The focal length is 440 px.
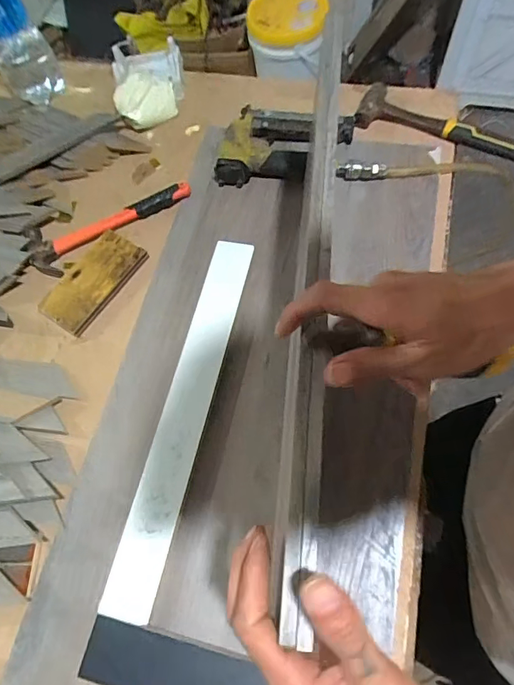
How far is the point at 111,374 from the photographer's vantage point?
1.889 ft

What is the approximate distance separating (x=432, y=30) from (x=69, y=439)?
7.871 feet

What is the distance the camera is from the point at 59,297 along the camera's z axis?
1.980 ft

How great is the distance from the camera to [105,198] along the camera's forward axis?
71.4cm

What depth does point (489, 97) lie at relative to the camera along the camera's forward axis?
1883 mm

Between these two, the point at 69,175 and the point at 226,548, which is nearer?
the point at 226,548

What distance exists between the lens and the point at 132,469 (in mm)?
520

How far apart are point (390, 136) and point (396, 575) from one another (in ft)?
1.988

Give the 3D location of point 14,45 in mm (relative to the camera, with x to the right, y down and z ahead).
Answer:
(-395, -484, 722)

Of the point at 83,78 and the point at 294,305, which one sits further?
the point at 83,78

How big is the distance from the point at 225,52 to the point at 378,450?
208.1 centimetres

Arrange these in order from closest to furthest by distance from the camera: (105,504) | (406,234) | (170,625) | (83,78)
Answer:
(170,625), (105,504), (406,234), (83,78)

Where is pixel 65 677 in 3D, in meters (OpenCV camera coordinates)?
(-0.184, 0.322, 0.427)

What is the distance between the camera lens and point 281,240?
0.625 meters

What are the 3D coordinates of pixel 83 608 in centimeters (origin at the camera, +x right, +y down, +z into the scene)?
(-17.7, 27.2, 45.3)

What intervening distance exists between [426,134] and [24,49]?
0.665m

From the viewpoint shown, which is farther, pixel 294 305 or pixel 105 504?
pixel 105 504

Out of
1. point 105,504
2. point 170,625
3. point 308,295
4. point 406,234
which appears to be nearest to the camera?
point 308,295

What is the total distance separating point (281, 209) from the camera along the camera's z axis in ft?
2.137

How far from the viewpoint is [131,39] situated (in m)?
1.943

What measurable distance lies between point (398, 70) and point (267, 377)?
6.978ft

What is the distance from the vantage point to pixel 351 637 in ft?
0.708

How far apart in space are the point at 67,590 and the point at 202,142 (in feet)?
2.073
